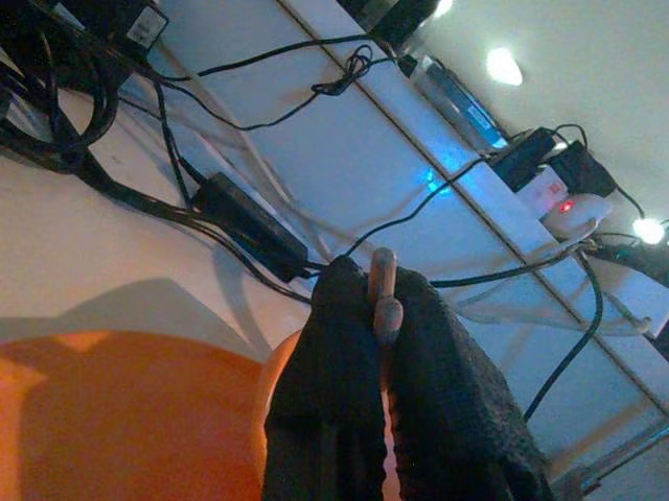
lens-to-power strip at (x=252, y=224) distance (millimeters) = 433
pixel (x=35, y=152) depth from viewpoint (millimeters) = 271
which farther pixel (x=128, y=37) vs pixel (x=581, y=293) = pixel (x=581, y=293)
distance camera to pixel (x=651, y=308) (millimeters) = 445
pixel (x=128, y=37) → the power strip at (x=252, y=224) length (millimeters) = 217
pixel (x=447, y=258) depth (from camera) (millimeters) = 483
pixel (x=58, y=319) camera distance (millimeters) = 201
